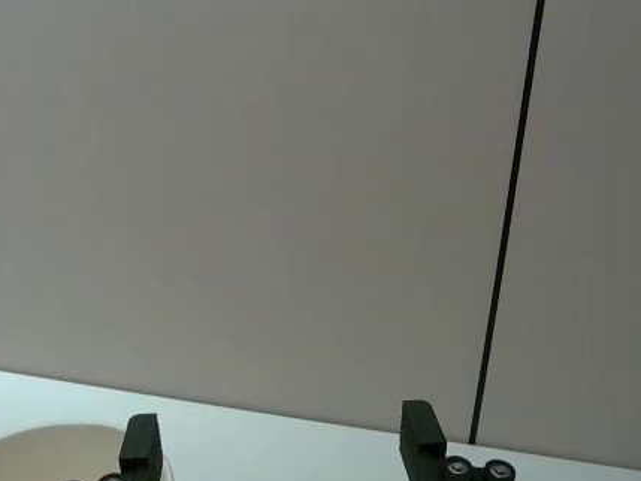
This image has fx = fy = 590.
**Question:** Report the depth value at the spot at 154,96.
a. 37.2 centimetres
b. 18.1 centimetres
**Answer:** a. 37.2 centimetres

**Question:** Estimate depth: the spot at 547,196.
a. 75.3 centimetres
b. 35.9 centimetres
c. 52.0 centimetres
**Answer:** b. 35.9 centimetres

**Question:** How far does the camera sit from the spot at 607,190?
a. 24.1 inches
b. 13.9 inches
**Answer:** b. 13.9 inches

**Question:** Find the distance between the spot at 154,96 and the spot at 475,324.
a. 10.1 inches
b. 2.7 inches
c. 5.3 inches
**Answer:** a. 10.1 inches

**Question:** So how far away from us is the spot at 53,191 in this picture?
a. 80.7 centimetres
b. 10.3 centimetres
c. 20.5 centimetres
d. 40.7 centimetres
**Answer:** d. 40.7 centimetres

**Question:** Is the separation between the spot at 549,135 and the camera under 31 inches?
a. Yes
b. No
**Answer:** a. Yes

